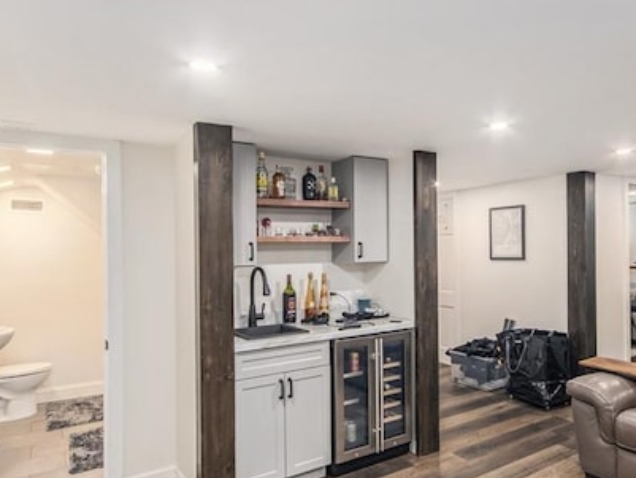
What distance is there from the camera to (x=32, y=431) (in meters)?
4.50

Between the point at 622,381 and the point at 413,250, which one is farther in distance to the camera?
the point at 413,250

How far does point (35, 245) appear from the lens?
17.6 feet

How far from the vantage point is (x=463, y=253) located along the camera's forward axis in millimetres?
5929

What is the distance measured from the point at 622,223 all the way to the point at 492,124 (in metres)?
2.97

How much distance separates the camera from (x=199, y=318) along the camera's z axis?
2839 mm

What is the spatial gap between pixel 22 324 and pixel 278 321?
119 inches

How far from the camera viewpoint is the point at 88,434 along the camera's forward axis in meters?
4.34

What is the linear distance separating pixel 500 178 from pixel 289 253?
2.50 m

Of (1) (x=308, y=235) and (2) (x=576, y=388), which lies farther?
(1) (x=308, y=235)

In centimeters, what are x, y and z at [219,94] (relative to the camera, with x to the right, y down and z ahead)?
(-44, -65, 237)

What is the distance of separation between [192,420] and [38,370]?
255 centimetres

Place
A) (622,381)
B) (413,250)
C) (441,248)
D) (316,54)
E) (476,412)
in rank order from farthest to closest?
(441,248) > (476,412) > (413,250) > (622,381) > (316,54)

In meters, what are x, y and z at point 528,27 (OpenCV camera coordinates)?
(0.70, -0.70, 1.62)

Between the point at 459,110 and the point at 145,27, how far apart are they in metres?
1.57

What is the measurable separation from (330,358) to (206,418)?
877 mm

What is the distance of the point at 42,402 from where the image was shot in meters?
5.28

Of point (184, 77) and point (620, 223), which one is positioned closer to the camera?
point (184, 77)

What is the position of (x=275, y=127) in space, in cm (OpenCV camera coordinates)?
(-24, -64, 300)

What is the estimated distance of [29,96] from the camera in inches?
96.9

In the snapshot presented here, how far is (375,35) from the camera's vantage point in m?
1.72

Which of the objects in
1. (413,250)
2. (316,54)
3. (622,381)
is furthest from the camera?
(413,250)

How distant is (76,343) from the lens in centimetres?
547
